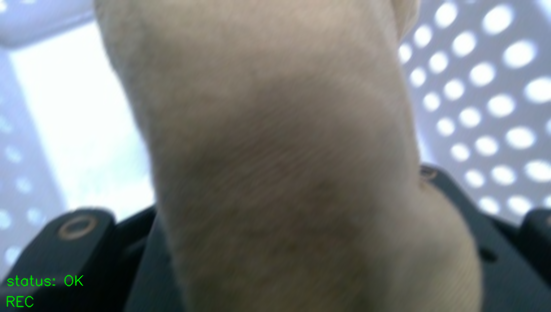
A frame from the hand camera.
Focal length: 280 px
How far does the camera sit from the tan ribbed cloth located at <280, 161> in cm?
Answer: 5.1 cm
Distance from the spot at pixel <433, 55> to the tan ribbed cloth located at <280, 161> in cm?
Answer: 12.4 cm
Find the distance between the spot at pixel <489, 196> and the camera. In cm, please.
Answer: 14.0 cm
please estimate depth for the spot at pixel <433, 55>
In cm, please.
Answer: 13.6 cm
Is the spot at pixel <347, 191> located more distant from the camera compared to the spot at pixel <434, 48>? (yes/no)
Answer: no
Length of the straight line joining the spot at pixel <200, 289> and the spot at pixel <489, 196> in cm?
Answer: 15.0 cm
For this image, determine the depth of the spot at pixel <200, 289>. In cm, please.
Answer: 5.2 cm
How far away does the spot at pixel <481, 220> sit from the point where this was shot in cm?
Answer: 6.6 cm
